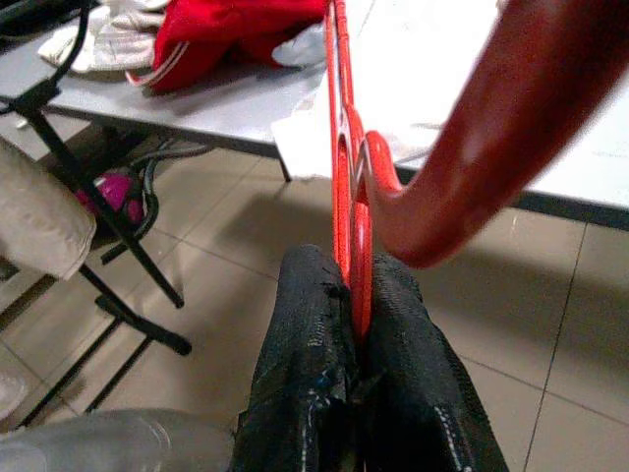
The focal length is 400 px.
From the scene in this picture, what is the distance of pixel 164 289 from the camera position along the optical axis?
1.090m

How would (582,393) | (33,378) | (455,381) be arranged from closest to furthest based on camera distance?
1. (455,381)
2. (582,393)
3. (33,378)

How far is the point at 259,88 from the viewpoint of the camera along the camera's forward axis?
35.6 cm

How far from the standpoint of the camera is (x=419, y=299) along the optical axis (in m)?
0.074

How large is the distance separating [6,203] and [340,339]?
82.1 cm

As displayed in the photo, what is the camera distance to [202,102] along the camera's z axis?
0.367m

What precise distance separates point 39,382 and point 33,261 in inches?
20.51

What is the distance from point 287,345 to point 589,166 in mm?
208

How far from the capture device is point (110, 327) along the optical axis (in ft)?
3.721

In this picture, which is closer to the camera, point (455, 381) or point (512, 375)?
point (455, 381)

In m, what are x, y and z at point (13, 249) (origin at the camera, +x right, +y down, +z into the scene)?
(-0.549, 0.030, 0.721)

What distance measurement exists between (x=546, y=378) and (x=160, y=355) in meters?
0.909

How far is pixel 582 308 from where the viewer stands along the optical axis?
34.61 inches

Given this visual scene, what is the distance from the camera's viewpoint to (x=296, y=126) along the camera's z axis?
27.4 cm

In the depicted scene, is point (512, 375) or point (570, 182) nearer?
point (570, 182)

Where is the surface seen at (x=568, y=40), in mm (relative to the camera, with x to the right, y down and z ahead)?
(25, -19, 39)

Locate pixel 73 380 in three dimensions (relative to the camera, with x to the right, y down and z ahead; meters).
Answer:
(-0.643, 0.393, 1.056)

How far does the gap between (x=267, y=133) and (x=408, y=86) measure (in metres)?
0.107

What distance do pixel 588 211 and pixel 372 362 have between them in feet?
0.595

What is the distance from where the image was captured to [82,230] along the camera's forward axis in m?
0.833

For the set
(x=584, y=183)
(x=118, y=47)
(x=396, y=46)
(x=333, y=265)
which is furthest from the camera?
(x=118, y=47)

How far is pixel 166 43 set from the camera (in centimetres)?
36.4

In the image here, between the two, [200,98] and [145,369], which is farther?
[145,369]
